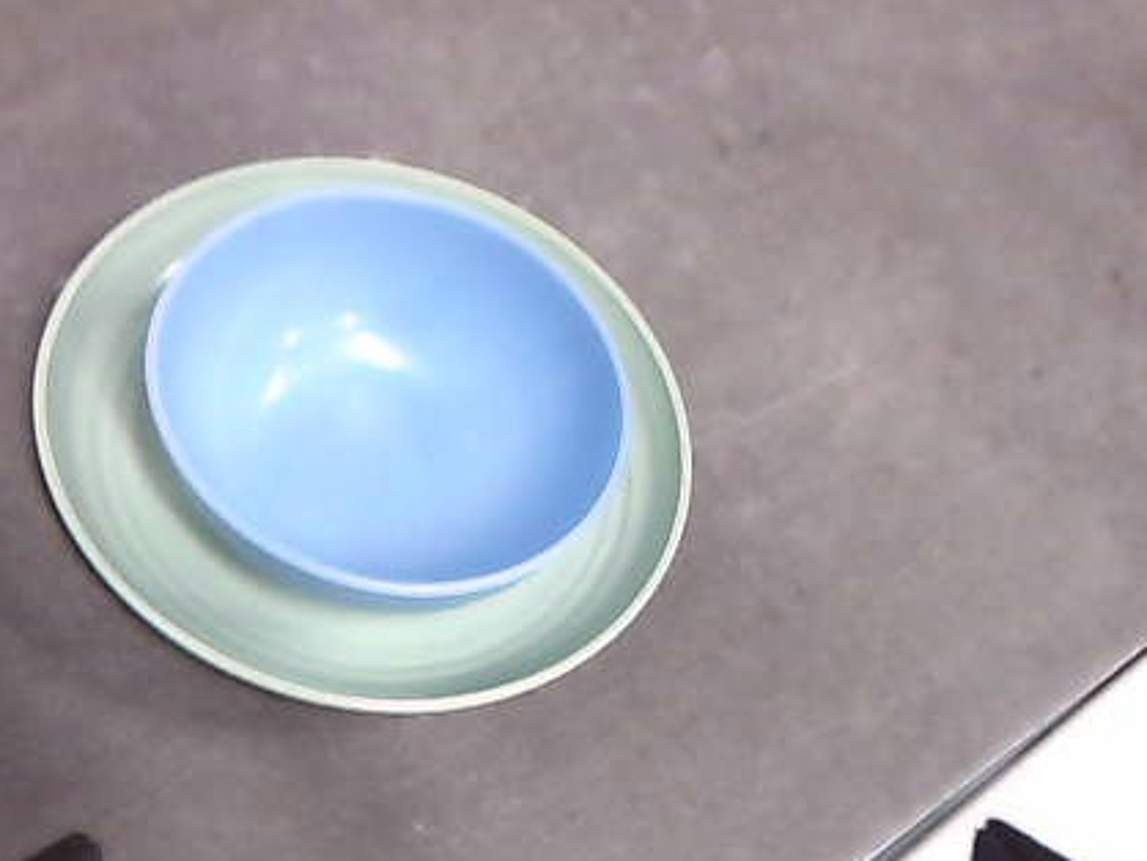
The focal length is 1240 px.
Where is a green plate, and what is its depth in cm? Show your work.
Location: (311, 645)
Edges: (45, 329), (675, 539)
Size in pixels = √((675 - 45)² + (539 - 329)²) = 664 px
True size ≈ 19.9 cm
Distance = focal length × true size / size in pixels = 1240 × 19.9 / 664 = 37.2 cm
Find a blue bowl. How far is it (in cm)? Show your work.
Location: (391, 390)
Edges: (222, 228), (546, 552)
Size in pixels = √((546 - 222)² + (552 - 228)²) = 458 px
True size ≈ 13.6 cm
Distance = focal length × true size / size in pixels = 1240 × 13.6 / 458 = 36.8 cm
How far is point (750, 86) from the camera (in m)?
0.536
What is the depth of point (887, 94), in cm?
55.9
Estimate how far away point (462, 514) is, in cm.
39.0
